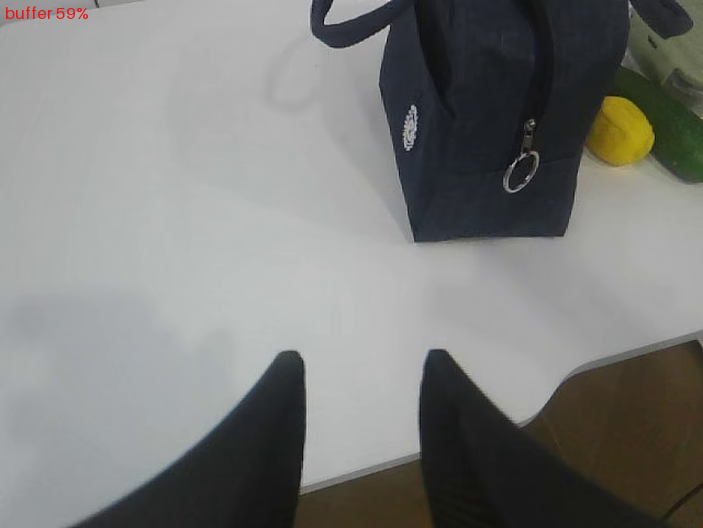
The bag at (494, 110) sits 31.9 centimeters from the camera.
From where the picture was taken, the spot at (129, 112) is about 52.7 centimeters away.
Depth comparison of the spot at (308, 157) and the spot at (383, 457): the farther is the spot at (308, 157).
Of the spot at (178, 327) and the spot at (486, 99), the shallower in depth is the spot at (486, 99).
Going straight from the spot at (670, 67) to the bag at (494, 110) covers 26.2 centimeters.
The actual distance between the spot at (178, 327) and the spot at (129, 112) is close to 25.2 centimeters.
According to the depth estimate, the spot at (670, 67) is 47.7 centimeters from the camera.
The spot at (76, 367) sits 36.8 centimeters from the camera.
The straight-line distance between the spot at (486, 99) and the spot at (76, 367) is 31.7 centimeters.
